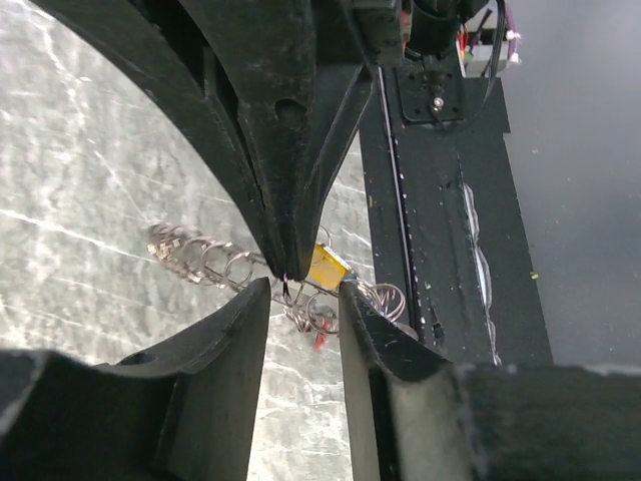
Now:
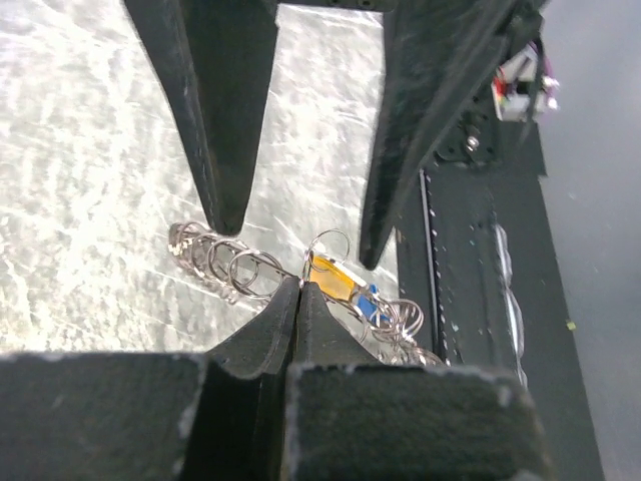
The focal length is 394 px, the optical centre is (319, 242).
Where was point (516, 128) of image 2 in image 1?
[479, 85]
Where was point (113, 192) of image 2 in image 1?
[75, 176]
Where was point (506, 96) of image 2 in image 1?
[470, 48]
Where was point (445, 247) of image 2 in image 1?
[415, 209]
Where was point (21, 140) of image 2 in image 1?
out of view
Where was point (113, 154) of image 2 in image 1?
[70, 135]
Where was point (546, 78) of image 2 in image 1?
[508, 31]
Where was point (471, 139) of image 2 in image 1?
[436, 99]
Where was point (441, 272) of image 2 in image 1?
[412, 233]
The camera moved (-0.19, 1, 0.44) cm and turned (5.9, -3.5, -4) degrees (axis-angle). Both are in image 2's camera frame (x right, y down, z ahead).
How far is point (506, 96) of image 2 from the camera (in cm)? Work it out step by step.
In image 1: (470, 48)
Lens distortion: small
Corrected for the turn = (470, 48) rotated by (-5.9, 3.5, 4) degrees = (503, 103)
Parallax in y = 103 - 96 = 7 px, too small to triangulate
Depth: about 43.3 cm
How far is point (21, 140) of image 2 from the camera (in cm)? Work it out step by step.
In image 1: out of view, so can't triangulate
Depth: about 41.3 cm
